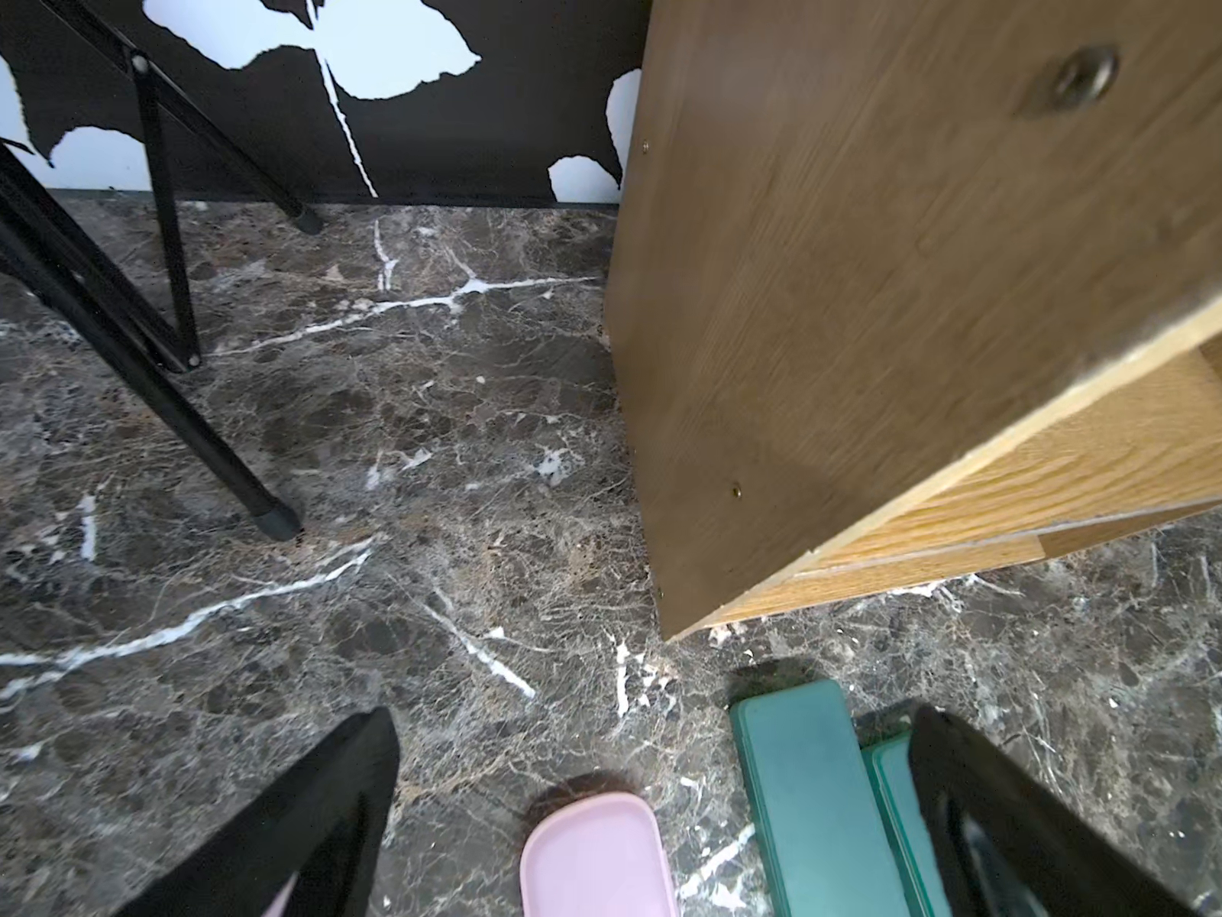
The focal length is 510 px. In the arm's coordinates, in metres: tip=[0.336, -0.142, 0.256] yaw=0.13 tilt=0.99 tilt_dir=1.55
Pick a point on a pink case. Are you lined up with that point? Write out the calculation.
Pink case: at (596, 870)
Where the gripper would land if lowered straight down: (572, 747)
Error right in the picture ≈ 0.015 m
Error up in the picture ≈ -0.052 m
Picture right, in the arm's axes = (cos(yaw), sin(yaw)) = (cos(0.13), sin(0.13)) = (0.992, 0.130)
Picture up, in the arm's axes = (-sin(yaw), cos(yaw)) = (-0.130, 0.992)
Move = error right · picture right + error up · picture up = 0.015 · (0.992, 0.130) + (-0.052) · (-0.130, 0.992) = (0.022, -0.050) m
Target = tip + move = (0.336, -0.142) + (0.022, -0.050) = (0.358, -0.192) m
Distance to move = √(0.022² + (-0.050)²) = 0.055 m
Lined up (within 0.02 m)? 0.055 ≥ 0.02, so no
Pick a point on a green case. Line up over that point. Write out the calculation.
Green case: at (815, 813)
Where the gripper would land if lowered straight down: (572, 747)
Error right in the picture ≈ 0.136 m
Error up in the picture ≈ -0.031 m
Picture right, in the arm's axes = (cos(yaw), sin(yaw)) = (cos(0.13), sin(0.13)) = (0.992, 0.130)
Picture up, in the arm's axes = (-sin(yaw), cos(yaw)) = (-0.130, 0.992)
Move = error right · picture right + error up · picture up = 0.136 · (0.992, 0.130) + (-0.031) · (-0.130, 0.992) = (0.139, -0.013) m
Target = tip + move = (0.336, -0.142) + (0.139, -0.013) = (0.475, -0.155) m
Distance to move = √(0.139² + (-0.013)²) = 0.140 m
Already lined up (within 0.02 m)? 0.140 ≥ 0.02, so no
